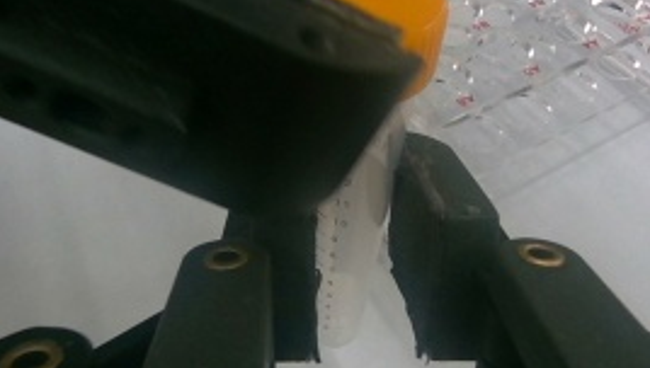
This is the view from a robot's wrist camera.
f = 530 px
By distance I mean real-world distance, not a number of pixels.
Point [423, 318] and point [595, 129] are 188 mm apart.
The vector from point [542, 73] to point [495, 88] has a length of 16 mm.
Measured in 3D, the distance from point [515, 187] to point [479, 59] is 73 mm.
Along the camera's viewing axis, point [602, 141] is 230 mm out.
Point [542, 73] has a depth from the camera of 157 mm.
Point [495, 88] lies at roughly 153 mm from the camera.
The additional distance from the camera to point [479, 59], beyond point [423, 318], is 79 mm.
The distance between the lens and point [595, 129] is 233 mm.
